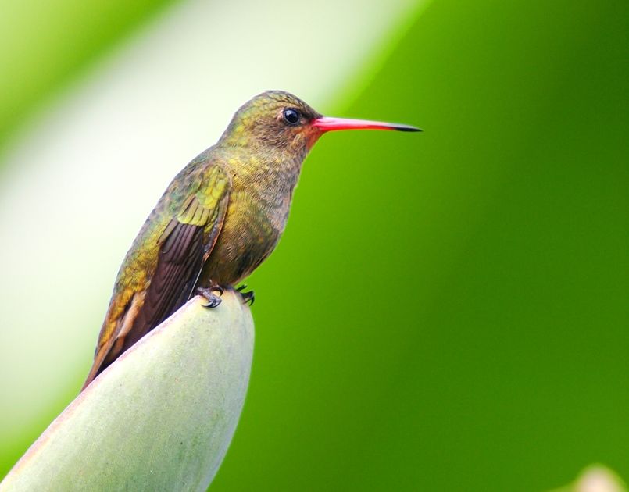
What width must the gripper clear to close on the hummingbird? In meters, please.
0.024 m
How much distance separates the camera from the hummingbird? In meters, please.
0.271 m
